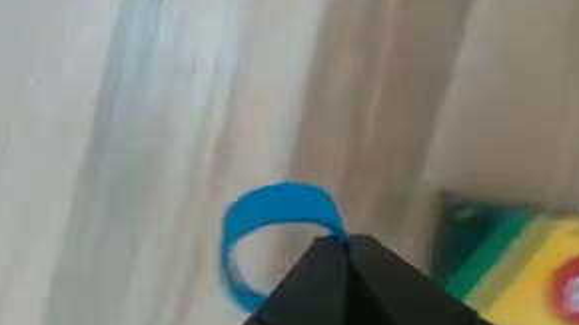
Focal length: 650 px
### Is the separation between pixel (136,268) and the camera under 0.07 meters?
no

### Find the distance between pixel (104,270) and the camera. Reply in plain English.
Pixel (104,270) is at a depth of 0.179 meters.

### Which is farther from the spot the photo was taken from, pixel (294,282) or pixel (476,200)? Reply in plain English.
Comparing how far pixel (294,282) and pixel (476,200) are from the camera, the farther is pixel (476,200).

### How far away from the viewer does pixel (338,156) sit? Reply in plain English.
The z-distance from the camera to pixel (338,156) is 0.171 meters.

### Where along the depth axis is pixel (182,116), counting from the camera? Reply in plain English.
From the look of it, pixel (182,116) is 0.172 meters from the camera.

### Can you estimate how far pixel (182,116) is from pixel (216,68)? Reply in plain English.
The vector from pixel (216,68) to pixel (182,116) has a length of 0.016 meters.

